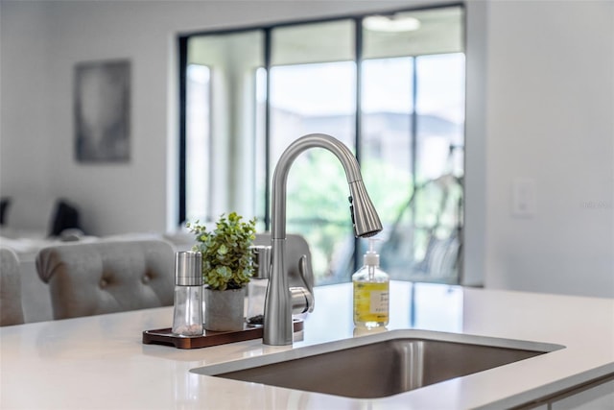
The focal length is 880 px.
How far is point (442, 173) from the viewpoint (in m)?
5.73

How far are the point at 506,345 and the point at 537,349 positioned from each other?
0.06 metres

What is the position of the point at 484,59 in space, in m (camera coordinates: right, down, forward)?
(0.95, -0.78, 4.71)

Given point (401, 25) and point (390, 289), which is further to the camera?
point (401, 25)

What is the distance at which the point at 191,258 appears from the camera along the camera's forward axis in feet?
4.63

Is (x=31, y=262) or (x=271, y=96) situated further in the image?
(x=271, y=96)

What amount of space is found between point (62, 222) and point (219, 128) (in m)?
1.40

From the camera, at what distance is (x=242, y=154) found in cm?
668

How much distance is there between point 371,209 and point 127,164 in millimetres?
5613

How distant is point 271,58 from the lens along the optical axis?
6188 millimetres

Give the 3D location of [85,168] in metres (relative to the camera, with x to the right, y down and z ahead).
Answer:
(-1.78, -0.29, 7.08)

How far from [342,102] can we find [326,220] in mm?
857

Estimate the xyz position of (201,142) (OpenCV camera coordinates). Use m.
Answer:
(-0.80, -0.47, 6.66)

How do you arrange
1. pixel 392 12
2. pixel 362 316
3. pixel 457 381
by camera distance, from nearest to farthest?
pixel 457 381 < pixel 362 316 < pixel 392 12

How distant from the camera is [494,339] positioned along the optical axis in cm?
154

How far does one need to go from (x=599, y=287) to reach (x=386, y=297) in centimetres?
168

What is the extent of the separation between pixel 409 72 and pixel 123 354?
4.79 metres

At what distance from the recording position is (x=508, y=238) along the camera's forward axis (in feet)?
10.6

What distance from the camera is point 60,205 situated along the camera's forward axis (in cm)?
679

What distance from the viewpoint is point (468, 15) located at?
483 centimetres

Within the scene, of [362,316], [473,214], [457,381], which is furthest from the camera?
[473,214]

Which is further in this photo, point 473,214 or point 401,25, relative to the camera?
point 401,25

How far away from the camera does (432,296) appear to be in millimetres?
2160
